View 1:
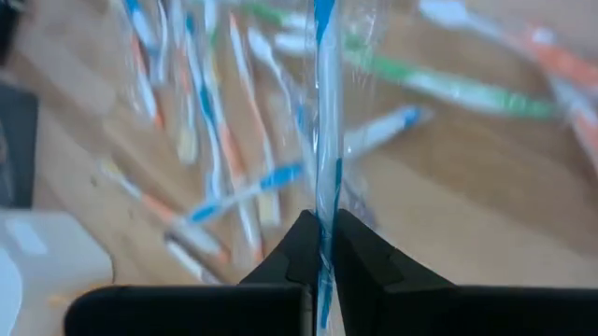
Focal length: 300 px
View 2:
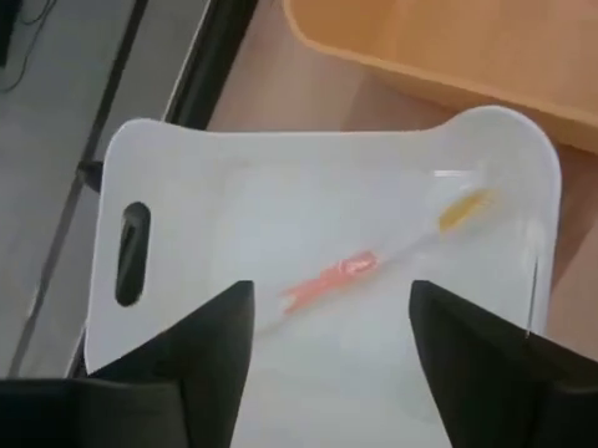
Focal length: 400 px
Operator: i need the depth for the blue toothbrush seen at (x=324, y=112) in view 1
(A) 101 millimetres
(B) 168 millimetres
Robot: A
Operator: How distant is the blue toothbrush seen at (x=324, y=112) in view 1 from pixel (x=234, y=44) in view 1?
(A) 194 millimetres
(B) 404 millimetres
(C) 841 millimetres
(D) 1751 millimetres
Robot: A
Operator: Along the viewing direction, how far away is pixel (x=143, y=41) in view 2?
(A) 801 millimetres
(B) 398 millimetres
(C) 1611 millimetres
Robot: C
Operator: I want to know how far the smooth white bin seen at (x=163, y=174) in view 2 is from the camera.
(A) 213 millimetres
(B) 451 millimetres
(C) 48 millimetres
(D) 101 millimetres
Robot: A
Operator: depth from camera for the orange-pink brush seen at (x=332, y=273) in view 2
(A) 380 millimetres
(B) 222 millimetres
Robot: B
